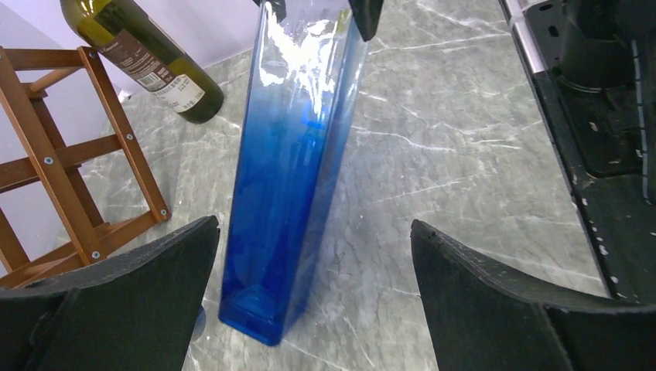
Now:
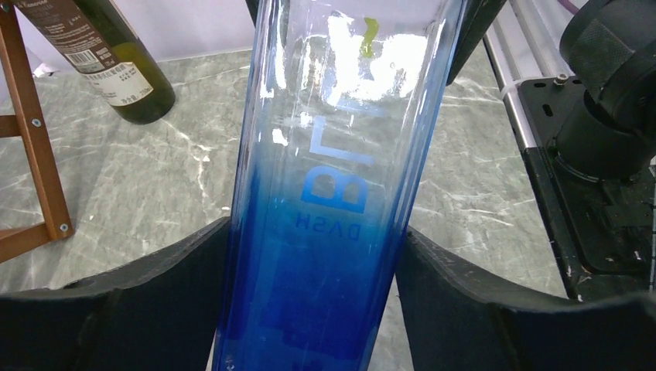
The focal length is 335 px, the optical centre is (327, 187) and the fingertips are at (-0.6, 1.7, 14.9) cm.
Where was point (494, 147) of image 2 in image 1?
[502, 79]
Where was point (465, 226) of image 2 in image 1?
[476, 157]
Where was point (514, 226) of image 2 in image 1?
[522, 148]
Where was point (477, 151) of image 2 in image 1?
[486, 87]
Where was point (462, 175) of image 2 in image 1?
[472, 112]
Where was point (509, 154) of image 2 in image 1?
[517, 83]
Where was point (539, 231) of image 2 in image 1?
[546, 148]
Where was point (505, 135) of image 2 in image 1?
[513, 66]
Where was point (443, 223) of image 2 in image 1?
[456, 157]
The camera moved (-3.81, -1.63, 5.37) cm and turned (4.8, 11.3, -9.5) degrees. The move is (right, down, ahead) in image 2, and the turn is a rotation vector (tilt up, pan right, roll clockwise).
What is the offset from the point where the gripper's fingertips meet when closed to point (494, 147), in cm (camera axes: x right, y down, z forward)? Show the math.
Same point in image 1: (502, 79)
Lens distortion: small
With the camera's turn undone = (502, 79) rotated by (-4.8, -11.3, 9.5) degrees = (434, 138)
Disparity in x = 434 - 494 = -60 px
Pixels from centre = 434 - 327 = 107 px
Depth = (focal length * move right - pixels from centre * move ahead) / disparity = (335 * (-3.81) - 107 * 5.37) / (-60) = (-1276.35 - 574.59) / (-60) = -1850.94 / (-60) = 30.8 cm
Right of the camera: about 15.5 cm
Down from the camera: about -3.8 cm
Offset = (right, down, depth) - fingertips = (15.5, -3.8, 30.8) - (-0.6, 1.7, 14.9) = (16.1, -5.5, 15.9) cm
If I closed now, would that point be between the fingertips? no
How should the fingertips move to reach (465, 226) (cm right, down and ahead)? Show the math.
Same point in image 1: (476, 157)
Lens distortion: small
With the camera's turn undone = (476, 157) rotated by (-4.8, -11.3, 9.5) degrees = (403, 204)
Disparity in x = 403 - 465 = -62 px
Pixels from centre = 403 - 327 = 76 px
Depth = (focal length * move right - pixels from centre * move ahead) / disparity = (335 * (-3.81) - 76 * 5.37) / (-62) = (-1276.35 - 408.12) / (-62) = -1684.47 / (-62) = 27.2 cm
Right of the camera = (x - centre x) * depth / focal length = (465 - 327) * 27.2 / 335 = 11.2 cm
Down from the camera = (y - centre y) * depth / focal length = (226 - 187) * 27.2 / 335 = 3.2 cm
Offset = (right, down, depth) - fingertips = (11.2, 3.2, 27.2) - (-0.6, 1.7, 14.9) = (11.8, 1.5, 12.3) cm
If I closed now, would that point be between the fingertips? no
